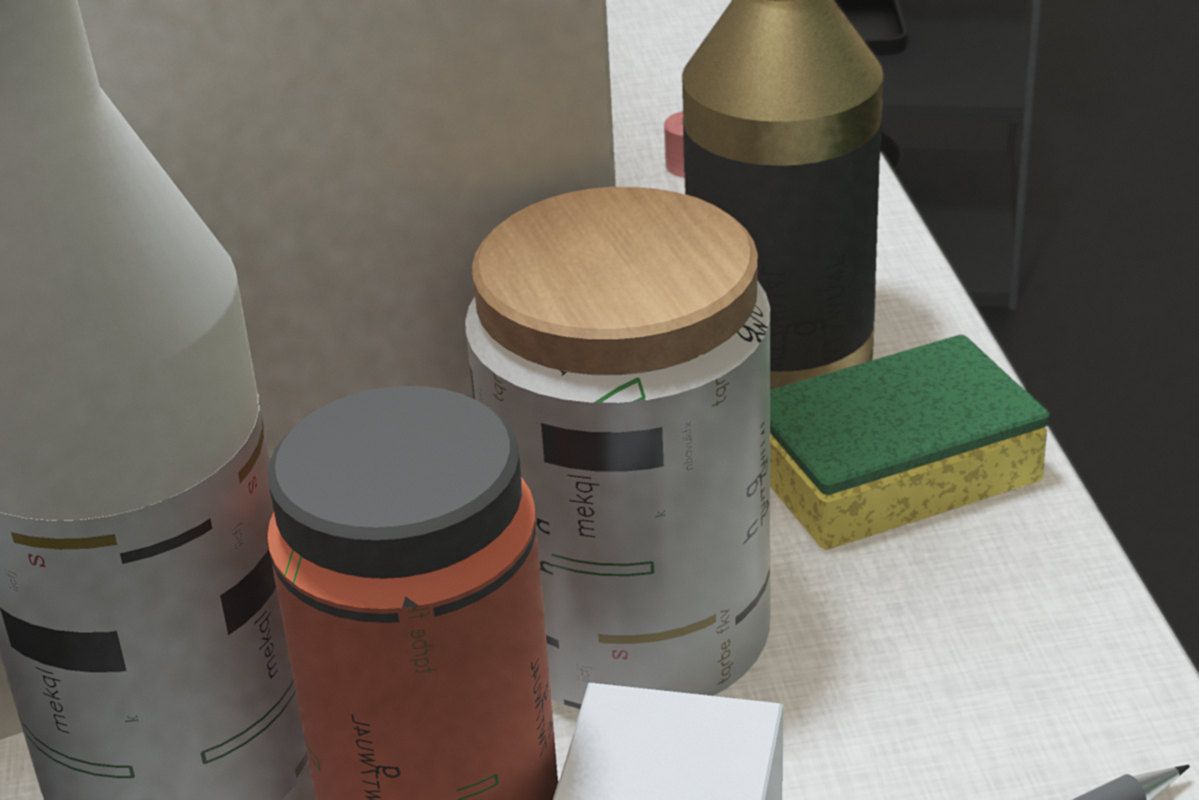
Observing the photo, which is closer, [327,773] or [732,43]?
[327,773]

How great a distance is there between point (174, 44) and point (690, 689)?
0.784 ft

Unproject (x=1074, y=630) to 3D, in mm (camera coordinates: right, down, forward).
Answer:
(149, 72, 641)

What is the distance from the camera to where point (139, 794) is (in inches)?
20.44

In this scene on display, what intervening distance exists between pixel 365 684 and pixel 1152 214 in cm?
198.7

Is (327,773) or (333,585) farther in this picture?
(327,773)

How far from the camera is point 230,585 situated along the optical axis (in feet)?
1.633

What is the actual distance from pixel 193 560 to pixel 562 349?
4.55 inches

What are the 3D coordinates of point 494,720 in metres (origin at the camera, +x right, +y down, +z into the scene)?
(-0.025, 0.077, 0.492)

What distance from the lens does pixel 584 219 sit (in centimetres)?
58.4

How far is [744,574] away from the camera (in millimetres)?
601

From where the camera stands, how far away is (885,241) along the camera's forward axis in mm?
837

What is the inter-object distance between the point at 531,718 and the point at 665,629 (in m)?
0.096

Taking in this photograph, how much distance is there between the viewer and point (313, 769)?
0.516 metres

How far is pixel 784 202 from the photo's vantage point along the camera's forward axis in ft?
2.288

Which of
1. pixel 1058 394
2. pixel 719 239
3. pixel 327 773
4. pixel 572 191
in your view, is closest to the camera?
pixel 327 773

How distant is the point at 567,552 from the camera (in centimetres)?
57.9
